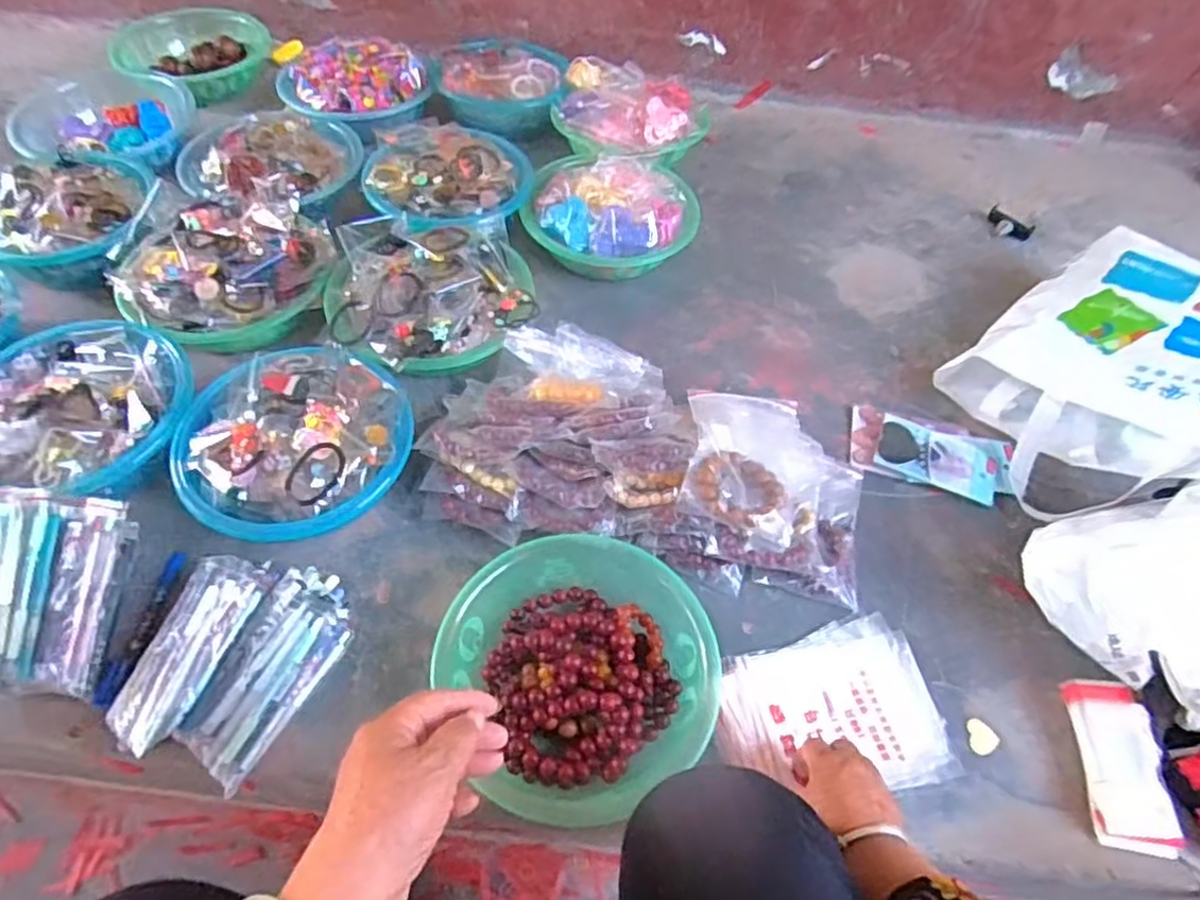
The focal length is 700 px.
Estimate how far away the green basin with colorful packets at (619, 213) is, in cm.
95.9
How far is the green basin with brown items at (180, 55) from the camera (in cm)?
115.6
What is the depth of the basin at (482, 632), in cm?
62.2
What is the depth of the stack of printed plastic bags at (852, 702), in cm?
64.3
